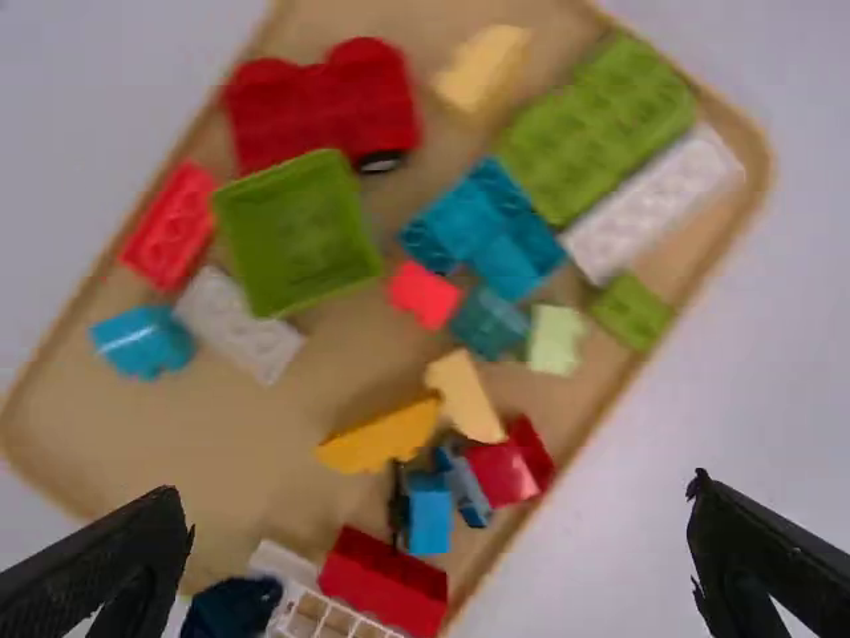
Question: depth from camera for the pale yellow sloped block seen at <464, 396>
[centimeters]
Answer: The pale yellow sloped block seen at <464, 396> sits about 24.7 cm away.

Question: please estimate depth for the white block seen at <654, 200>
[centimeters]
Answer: The white block seen at <654, 200> sits about 25.9 cm away.

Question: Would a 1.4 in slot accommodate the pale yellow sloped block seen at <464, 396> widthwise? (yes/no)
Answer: Yes.

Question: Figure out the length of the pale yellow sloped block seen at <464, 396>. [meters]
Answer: Probably 0.045 m.

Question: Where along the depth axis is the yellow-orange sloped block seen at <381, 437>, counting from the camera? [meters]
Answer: That's 0.249 m.

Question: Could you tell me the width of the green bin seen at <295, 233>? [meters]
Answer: It measures about 0.065 m.

